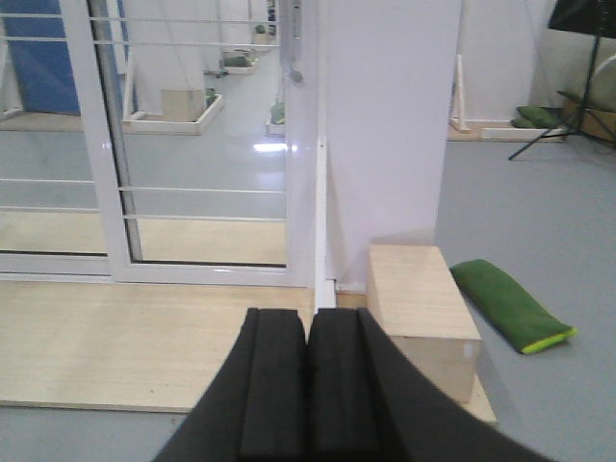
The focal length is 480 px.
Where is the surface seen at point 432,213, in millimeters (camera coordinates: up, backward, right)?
(1, -1614, 421)

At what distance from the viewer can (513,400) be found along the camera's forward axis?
4.232 feet

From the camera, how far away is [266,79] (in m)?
1.48

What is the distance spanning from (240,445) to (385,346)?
0.130 ft

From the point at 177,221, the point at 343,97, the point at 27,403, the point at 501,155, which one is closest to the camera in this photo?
the point at 27,403

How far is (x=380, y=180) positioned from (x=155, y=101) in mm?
762

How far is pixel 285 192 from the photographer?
63.41 inches

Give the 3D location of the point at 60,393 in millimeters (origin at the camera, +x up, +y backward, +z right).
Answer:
(-469, -1257, -644)

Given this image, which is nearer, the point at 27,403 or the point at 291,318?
the point at 291,318

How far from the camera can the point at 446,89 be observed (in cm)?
146.0

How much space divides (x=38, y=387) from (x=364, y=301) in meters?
1.00

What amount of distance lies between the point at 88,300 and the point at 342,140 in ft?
3.34

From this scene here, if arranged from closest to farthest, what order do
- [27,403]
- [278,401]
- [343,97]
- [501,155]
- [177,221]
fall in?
1. [278,401]
2. [27,403]
3. [343,97]
4. [177,221]
5. [501,155]

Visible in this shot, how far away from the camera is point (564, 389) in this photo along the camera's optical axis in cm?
133.2

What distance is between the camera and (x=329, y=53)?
4.717 feet

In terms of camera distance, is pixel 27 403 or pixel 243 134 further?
pixel 243 134

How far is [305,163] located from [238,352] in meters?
1.47

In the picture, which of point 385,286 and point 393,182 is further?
point 393,182

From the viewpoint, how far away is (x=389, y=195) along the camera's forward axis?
1.60m

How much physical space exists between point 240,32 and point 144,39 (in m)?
0.29

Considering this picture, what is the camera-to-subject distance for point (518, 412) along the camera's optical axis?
4.119ft

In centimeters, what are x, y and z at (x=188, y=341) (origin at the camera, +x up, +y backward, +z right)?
(-38.9, -145.7, -36.3)

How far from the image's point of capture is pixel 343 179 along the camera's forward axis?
1579mm
